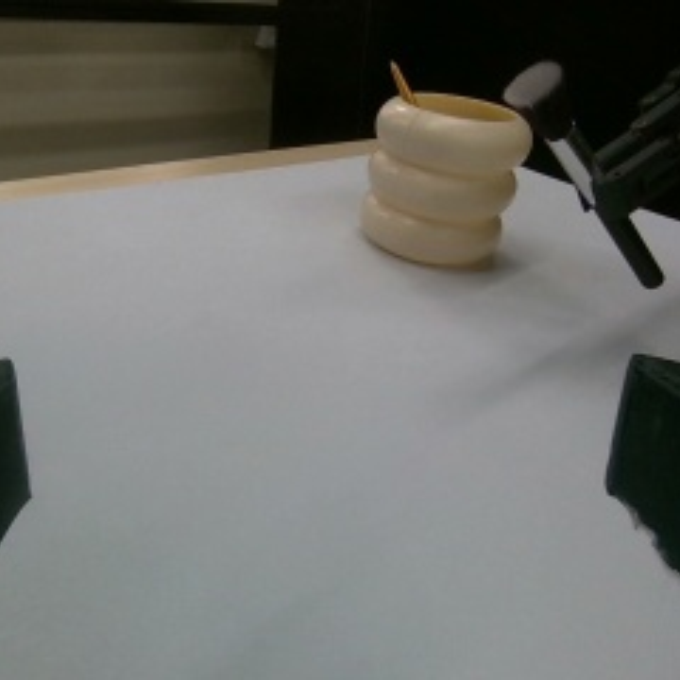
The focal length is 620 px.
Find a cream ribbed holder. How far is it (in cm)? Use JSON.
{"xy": [451, 140], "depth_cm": 37.6}
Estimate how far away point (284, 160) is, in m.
0.669
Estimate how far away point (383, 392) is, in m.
0.297
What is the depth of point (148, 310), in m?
0.339
